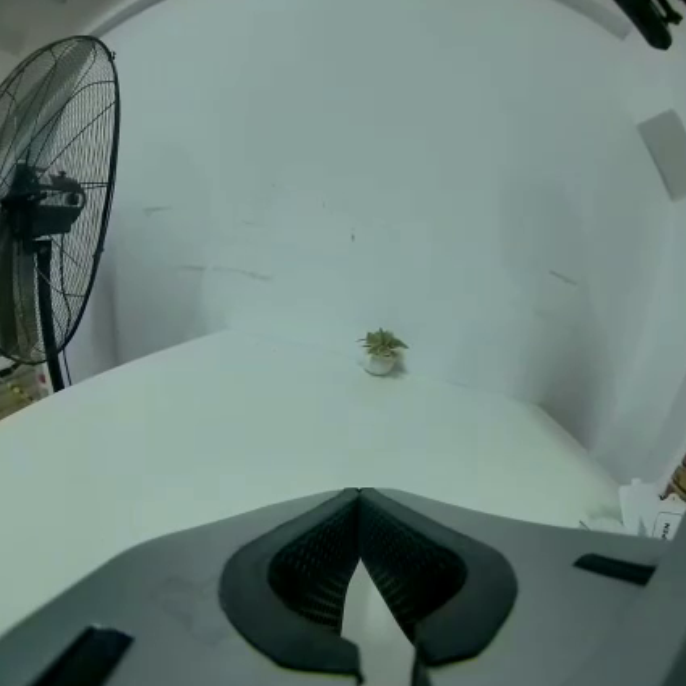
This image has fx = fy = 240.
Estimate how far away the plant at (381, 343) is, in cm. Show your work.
Real size ≈ 8.5 cm
Edge pixels: (360, 343), (404, 343)
Size in the image = 404 - 360 = 44 px
Depth = focal length × real size / size in the image = 240 × 8.5 / 44 = 46.4 cm
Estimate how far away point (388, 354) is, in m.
0.441
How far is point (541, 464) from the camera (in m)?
0.271
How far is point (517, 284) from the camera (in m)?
0.438
